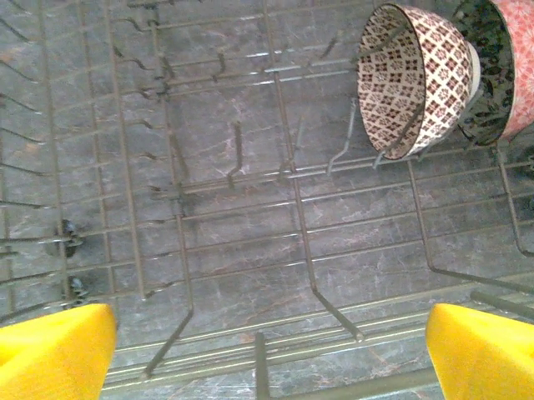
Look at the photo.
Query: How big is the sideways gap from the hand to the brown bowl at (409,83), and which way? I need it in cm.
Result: 12.6 centimetres to the right.
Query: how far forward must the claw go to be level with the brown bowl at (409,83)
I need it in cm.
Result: 24.2 centimetres.
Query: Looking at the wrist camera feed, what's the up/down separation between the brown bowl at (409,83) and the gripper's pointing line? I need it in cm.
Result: 3.6 centimetres up.
